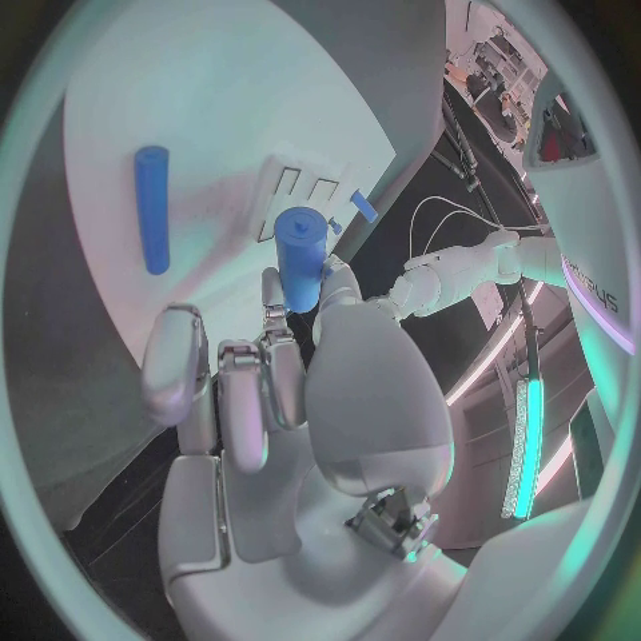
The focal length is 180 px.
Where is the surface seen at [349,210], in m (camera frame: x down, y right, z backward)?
(-0.148, 0.059, -0.280)

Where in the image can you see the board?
(200, 95)

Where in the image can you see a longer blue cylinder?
(154,207)

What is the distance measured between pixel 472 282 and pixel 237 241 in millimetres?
481

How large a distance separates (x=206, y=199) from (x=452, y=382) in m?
1.412

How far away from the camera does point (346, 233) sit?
0.403 metres

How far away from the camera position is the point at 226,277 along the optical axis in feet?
0.501

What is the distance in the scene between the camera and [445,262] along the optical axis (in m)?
0.336

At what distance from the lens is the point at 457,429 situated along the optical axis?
83.17 inches

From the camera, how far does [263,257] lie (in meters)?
0.184

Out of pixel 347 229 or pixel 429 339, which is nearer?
pixel 347 229

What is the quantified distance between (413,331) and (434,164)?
77.6 cm

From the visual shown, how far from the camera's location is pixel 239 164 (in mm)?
84

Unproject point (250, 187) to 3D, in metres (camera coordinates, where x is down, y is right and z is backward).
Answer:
(-0.070, -0.042, -0.103)

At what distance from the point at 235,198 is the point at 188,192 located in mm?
34

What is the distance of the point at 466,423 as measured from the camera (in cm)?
225.6

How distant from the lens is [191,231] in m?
0.089

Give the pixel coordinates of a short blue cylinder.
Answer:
(299, 258)

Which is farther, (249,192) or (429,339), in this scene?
(429,339)

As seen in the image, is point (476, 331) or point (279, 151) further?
point (476, 331)
